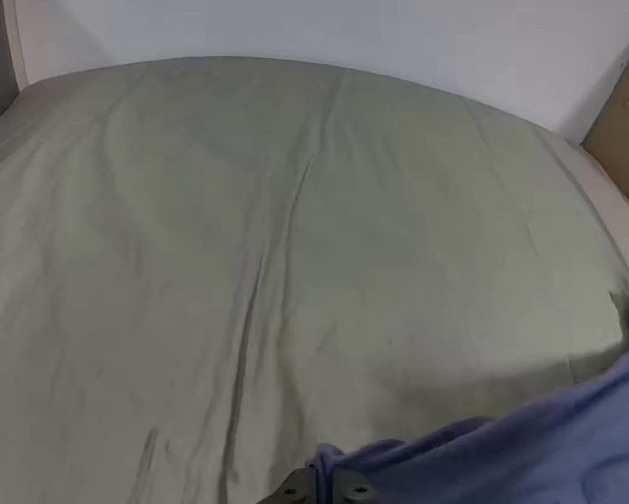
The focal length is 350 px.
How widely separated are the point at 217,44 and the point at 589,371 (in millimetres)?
843

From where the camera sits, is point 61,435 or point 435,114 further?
point 435,114

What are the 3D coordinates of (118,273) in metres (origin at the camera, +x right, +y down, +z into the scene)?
(-0.150, 0.011, 0.241)

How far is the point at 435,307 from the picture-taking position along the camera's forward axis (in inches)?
10.36

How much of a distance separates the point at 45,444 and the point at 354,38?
0.834 metres

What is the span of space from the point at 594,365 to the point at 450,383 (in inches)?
7.06

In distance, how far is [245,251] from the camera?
0.897 ft

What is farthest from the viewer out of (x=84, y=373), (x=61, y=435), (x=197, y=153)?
(x=197, y=153)

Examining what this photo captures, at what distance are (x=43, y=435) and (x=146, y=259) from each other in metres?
0.149

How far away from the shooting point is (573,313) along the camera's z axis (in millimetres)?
294

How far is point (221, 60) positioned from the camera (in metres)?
0.664

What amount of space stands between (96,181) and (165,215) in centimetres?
11.1

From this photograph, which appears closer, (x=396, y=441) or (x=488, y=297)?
(x=396, y=441)

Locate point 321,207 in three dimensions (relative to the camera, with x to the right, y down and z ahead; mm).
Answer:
(6, -42, 327)

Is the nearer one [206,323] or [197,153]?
[206,323]

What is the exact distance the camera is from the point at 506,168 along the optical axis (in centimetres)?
49.8

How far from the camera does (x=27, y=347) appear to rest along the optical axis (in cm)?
18.5

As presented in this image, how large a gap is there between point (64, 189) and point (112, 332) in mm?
205

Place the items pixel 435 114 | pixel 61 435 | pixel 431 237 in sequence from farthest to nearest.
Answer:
1. pixel 435 114
2. pixel 431 237
3. pixel 61 435

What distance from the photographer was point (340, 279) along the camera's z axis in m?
0.267

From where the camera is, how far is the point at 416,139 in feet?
1.603

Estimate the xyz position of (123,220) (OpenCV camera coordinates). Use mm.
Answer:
(-168, -35, 282)

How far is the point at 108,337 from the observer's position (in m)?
0.202
